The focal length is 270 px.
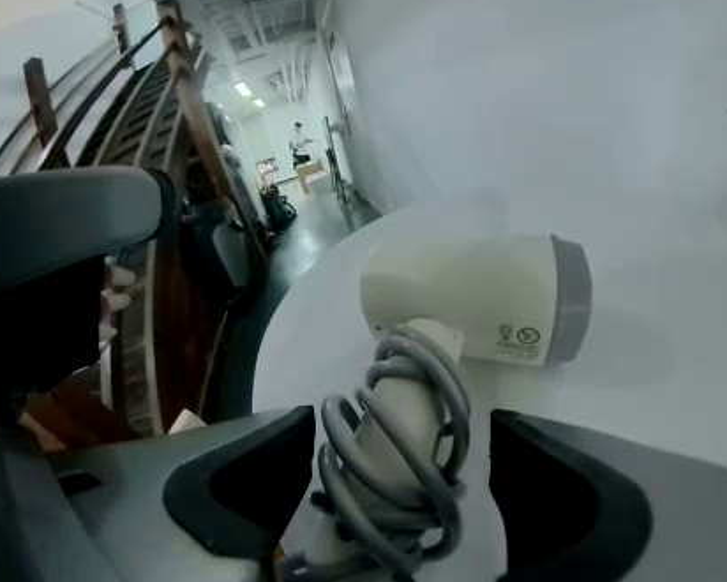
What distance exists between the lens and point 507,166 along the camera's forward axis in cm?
72.1

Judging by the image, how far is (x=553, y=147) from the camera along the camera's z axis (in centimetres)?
51.8

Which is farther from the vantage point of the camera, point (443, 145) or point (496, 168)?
point (443, 145)

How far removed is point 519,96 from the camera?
1.782 feet

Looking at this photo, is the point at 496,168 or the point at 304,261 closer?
the point at 496,168

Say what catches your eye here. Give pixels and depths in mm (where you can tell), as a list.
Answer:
- wooden stair rail (198, 126): 1884 mm
- handle (389, 457)

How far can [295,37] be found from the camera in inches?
114.89

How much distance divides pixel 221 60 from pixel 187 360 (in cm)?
440.1

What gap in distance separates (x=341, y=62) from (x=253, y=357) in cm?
285.3

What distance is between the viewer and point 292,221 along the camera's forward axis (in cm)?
387.1

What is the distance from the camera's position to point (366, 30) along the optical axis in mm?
1331

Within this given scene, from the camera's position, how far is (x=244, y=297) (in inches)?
76.31

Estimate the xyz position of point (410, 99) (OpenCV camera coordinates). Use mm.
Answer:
(223, -998, 1179)

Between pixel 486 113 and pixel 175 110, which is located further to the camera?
pixel 175 110

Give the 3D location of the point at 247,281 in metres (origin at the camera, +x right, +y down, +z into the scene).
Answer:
(-0.878, -0.068, 1.968)

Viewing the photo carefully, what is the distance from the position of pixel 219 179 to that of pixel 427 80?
78.39 inches

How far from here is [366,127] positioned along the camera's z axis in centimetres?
222.0

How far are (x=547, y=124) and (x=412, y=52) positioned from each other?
863mm
